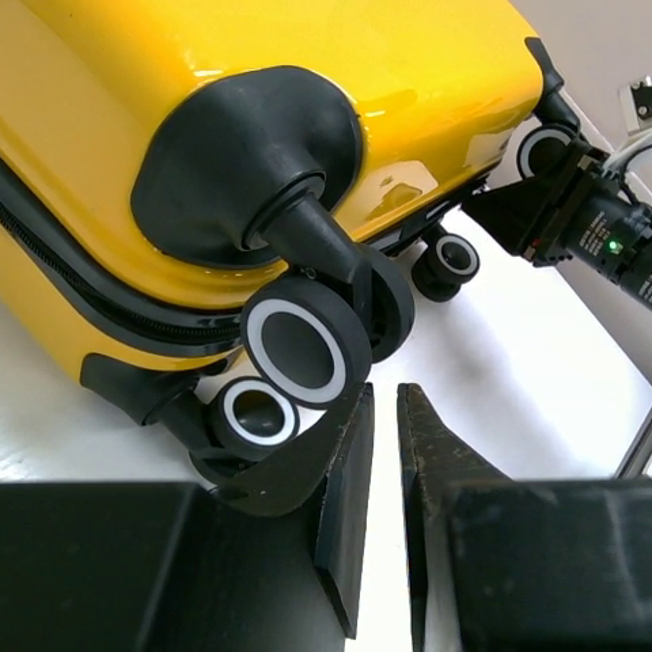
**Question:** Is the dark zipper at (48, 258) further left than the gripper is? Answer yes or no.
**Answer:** yes

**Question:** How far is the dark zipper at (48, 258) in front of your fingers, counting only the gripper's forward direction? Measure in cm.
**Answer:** 9.8

